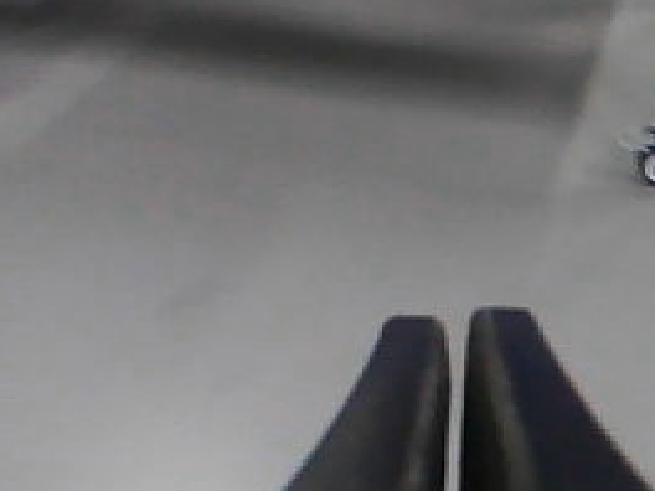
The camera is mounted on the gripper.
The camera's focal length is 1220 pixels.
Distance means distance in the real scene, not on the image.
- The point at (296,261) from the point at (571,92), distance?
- 2 feet
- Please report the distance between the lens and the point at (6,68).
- 7 feet
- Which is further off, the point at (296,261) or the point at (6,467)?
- the point at (296,261)
